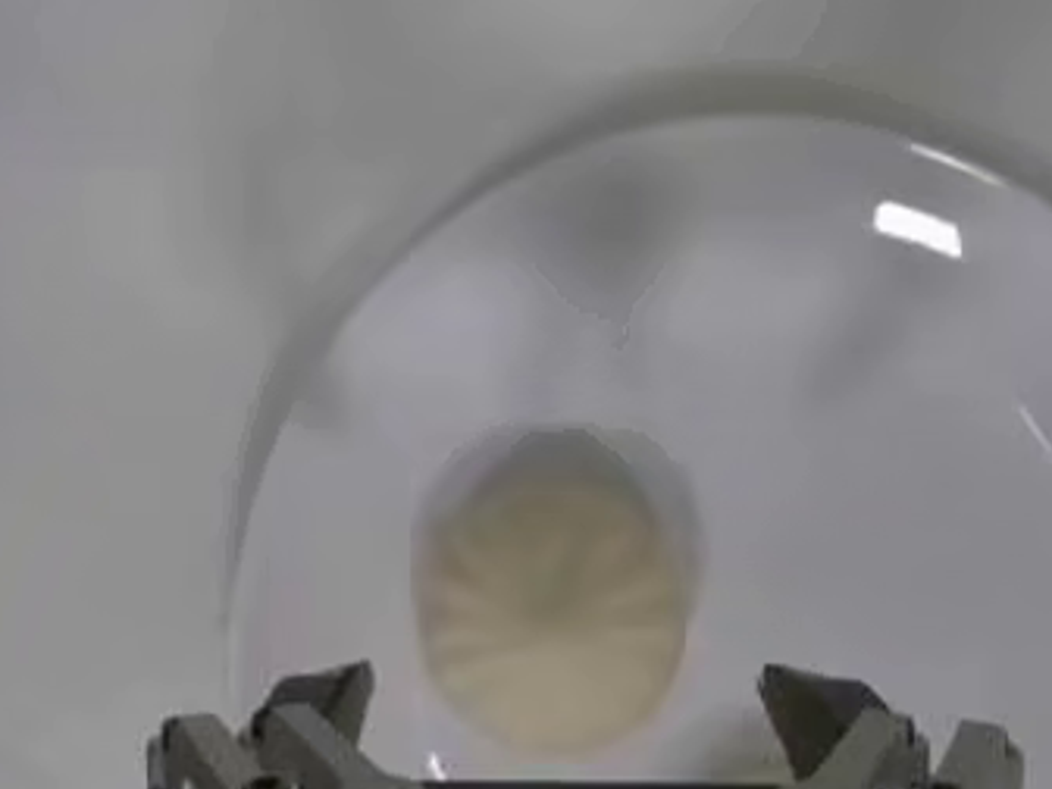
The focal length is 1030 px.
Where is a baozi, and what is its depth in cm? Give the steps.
Location: (558, 574)
Endpoints: (467, 483), (639, 722)
Span in the image = √((639 − 467)² + (722 − 483)²) = 294 px
Physical span ≈ 9.3 cm
Depth = focal length × physical span / span in the image = 1030 × 9.3 / 294 = 32.6 cm
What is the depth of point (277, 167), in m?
0.320
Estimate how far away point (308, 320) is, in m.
0.320
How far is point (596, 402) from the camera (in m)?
0.320
